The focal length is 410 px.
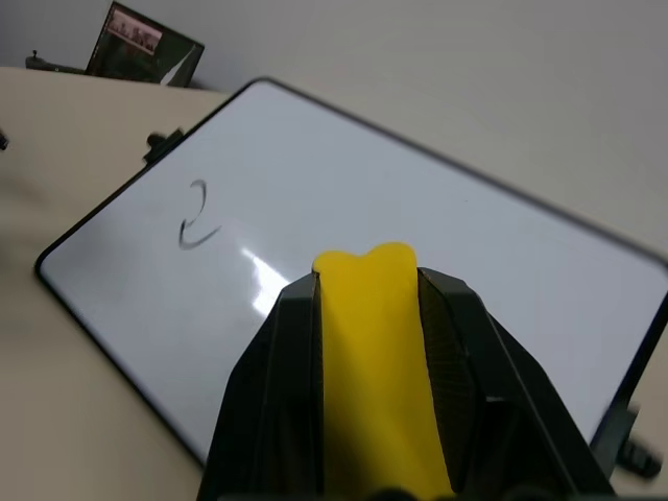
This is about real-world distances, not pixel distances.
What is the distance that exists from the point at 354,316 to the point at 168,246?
16.7cm

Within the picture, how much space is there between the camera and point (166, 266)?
0.736ft

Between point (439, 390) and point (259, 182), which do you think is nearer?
point (439, 390)

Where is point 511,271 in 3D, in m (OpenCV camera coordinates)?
(0.089, 0.011, 0.199)

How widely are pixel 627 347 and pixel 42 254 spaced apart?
30.7 centimetres

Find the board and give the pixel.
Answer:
[439, 241]

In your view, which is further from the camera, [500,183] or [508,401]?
[500,183]

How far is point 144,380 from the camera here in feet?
0.636

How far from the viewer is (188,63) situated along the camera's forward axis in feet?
2.649

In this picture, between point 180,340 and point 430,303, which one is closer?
point 430,303

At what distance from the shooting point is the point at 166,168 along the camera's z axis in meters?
0.261

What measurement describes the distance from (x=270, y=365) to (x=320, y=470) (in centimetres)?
1.8

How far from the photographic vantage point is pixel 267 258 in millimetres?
219

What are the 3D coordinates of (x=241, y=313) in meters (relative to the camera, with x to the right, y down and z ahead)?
(-0.043, 0.032, 0.205)

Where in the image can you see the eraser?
[371,343]

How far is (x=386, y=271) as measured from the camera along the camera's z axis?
9.9 centimetres

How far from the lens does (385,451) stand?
0.084m

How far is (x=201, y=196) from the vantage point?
0.246m
